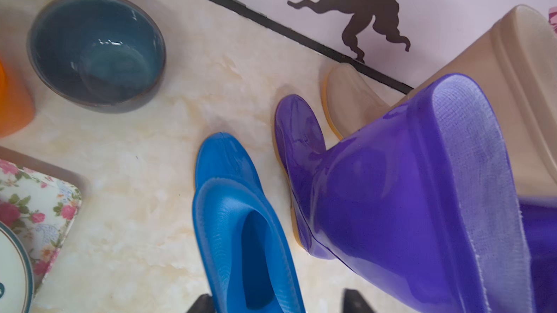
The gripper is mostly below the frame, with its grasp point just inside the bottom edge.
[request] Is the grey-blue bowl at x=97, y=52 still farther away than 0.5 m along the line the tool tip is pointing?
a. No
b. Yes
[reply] a. No
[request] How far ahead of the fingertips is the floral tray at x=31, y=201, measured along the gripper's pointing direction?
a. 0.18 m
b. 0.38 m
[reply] a. 0.18 m
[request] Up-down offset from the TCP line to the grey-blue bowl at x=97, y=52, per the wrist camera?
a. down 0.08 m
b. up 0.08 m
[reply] b. up 0.08 m
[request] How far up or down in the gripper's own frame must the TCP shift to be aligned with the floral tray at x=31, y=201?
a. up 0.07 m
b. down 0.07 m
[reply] b. down 0.07 m
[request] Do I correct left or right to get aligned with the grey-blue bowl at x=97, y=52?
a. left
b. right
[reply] a. left
